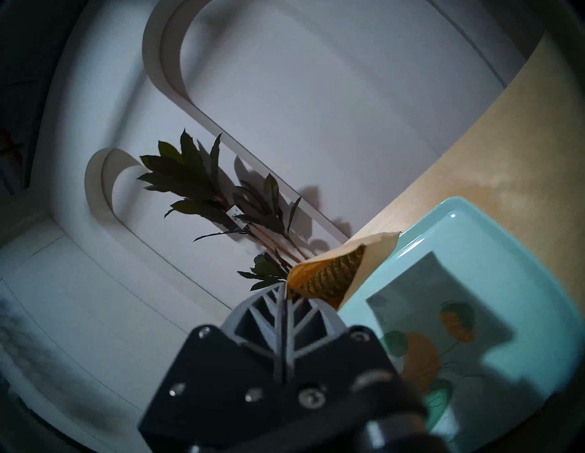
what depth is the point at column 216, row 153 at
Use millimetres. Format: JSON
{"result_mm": 1128}
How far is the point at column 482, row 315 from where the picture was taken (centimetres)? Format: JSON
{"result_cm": 14.2}
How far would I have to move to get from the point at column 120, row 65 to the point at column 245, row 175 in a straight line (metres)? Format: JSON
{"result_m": 1.103}
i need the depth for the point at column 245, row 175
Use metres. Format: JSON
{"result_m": 1.331}
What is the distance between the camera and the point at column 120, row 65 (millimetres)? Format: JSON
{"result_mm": 1141}
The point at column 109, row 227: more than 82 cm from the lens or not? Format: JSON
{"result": true}
